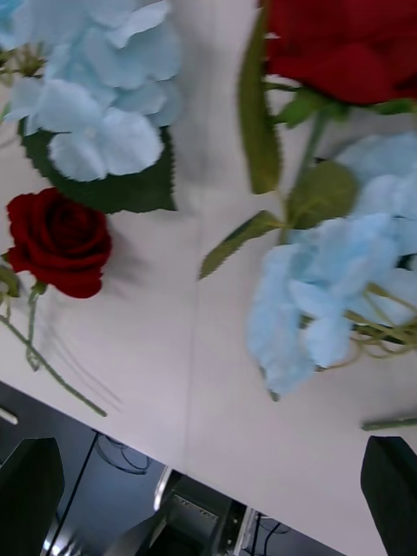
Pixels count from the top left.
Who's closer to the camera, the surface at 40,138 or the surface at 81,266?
The surface at 40,138.

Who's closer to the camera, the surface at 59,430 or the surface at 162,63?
The surface at 162,63.

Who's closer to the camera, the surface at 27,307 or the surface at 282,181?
The surface at 282,181.

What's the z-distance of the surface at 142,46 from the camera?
0.175 meters.

